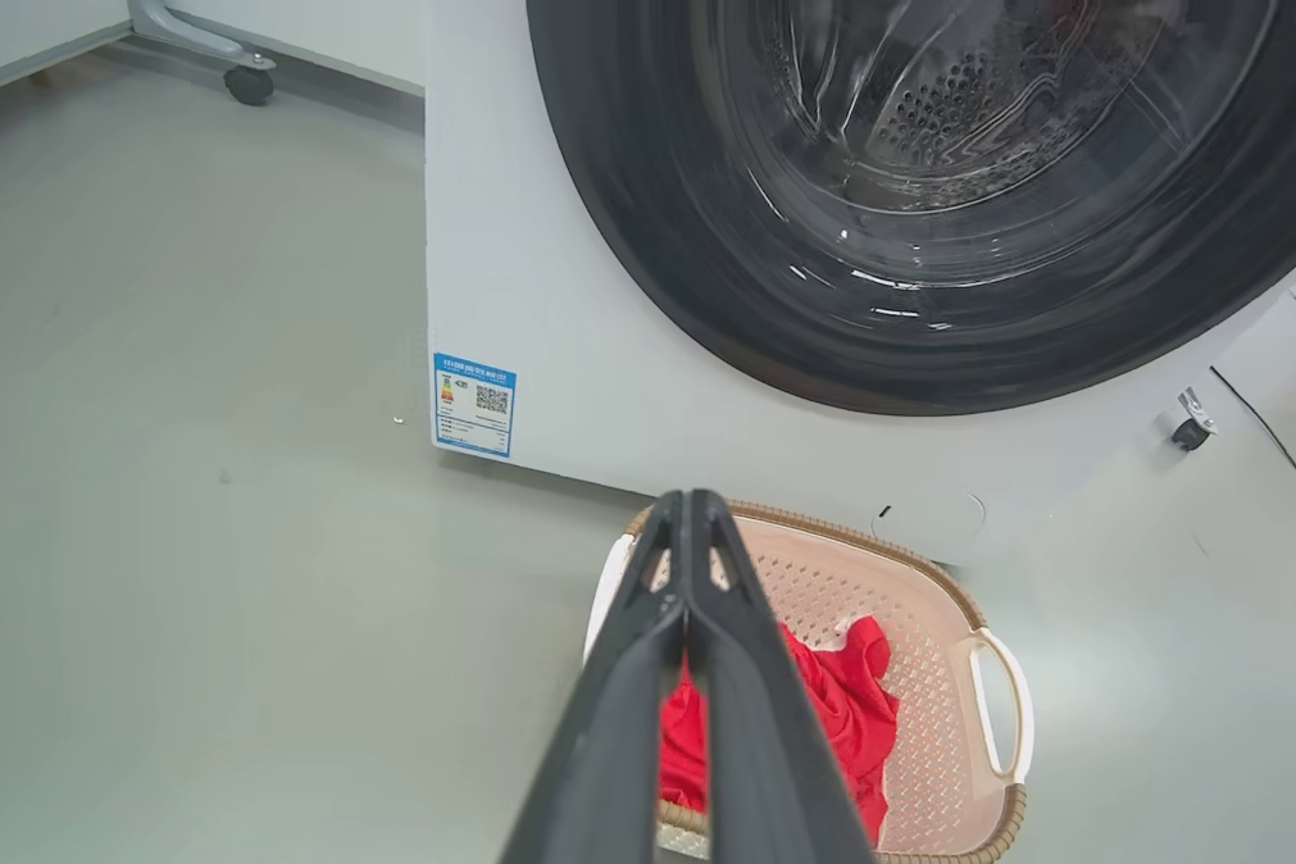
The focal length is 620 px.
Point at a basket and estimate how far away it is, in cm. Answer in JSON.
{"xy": [840, 578], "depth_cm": 53.1}
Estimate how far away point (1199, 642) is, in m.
0.869
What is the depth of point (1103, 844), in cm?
60.4
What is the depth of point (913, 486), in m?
0.593
